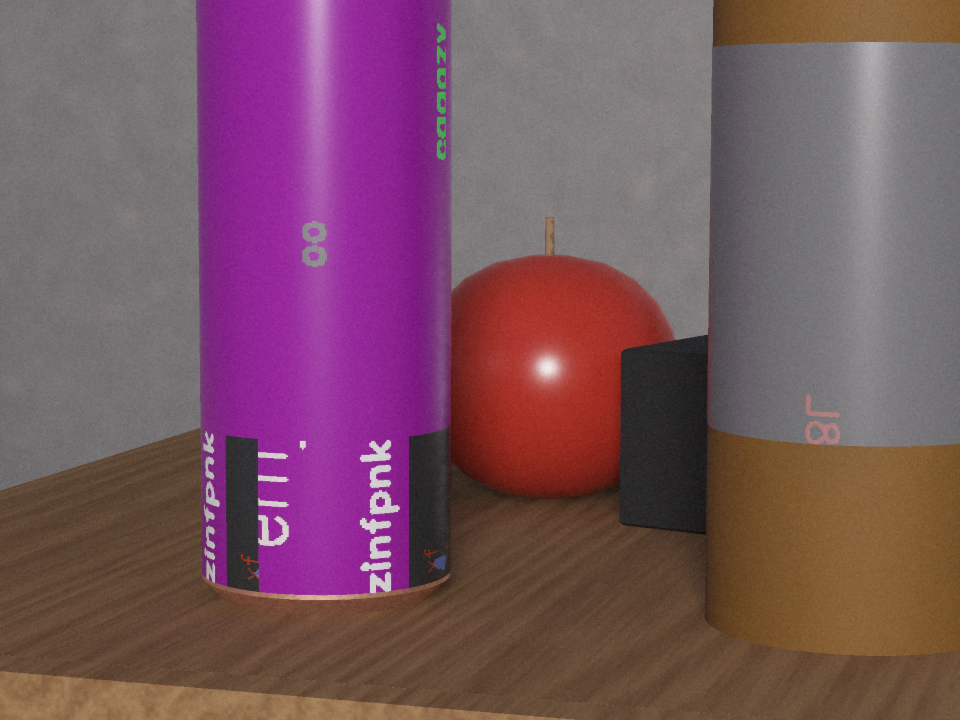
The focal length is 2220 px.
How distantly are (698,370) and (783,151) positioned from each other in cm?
12.9

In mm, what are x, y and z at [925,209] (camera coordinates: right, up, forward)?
(83, 28, 411)

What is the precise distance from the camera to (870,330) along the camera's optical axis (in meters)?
0.413

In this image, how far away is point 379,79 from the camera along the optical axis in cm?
44.0

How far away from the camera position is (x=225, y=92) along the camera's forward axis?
44.5 centimetres

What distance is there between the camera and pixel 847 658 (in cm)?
41.8

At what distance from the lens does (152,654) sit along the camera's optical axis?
41.9cm

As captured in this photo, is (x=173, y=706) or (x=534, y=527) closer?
(x=173, y=706)

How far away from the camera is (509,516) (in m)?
0.567

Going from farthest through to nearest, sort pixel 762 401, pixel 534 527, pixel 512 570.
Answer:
pixel 534 527
pixel 512 570
pixel 762 401

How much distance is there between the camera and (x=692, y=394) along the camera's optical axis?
540mm

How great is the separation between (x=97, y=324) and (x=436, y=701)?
11.473 ft

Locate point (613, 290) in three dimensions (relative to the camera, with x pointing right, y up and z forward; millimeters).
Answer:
(35, 18, 574)

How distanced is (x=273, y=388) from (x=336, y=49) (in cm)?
6.9

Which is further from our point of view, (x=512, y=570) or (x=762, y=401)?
(x=512, y=570)

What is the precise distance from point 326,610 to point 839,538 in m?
0.106

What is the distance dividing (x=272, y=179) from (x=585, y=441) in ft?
0.500

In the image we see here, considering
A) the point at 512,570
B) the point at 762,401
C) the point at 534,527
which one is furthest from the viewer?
the point at 534,527

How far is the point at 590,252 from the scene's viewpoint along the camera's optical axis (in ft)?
11.570

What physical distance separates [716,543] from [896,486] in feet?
0.134

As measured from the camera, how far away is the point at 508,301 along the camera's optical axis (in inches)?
22.37

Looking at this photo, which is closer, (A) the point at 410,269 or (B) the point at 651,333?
(A) the point at 410,269

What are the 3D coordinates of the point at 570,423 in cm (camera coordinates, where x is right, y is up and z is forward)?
(2.3, -1.6, 56.2)
